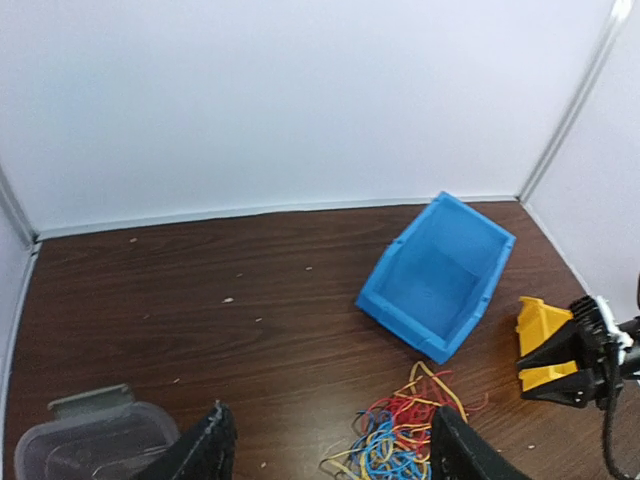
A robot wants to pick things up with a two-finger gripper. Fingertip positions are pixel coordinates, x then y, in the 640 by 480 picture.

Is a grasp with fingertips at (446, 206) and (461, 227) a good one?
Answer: No

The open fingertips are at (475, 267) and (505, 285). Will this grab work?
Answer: Yes

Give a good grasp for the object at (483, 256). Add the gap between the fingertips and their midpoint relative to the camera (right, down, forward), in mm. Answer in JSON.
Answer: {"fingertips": [[470, 280], [498, 298]], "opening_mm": 51, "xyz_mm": [230, 58, 458]}

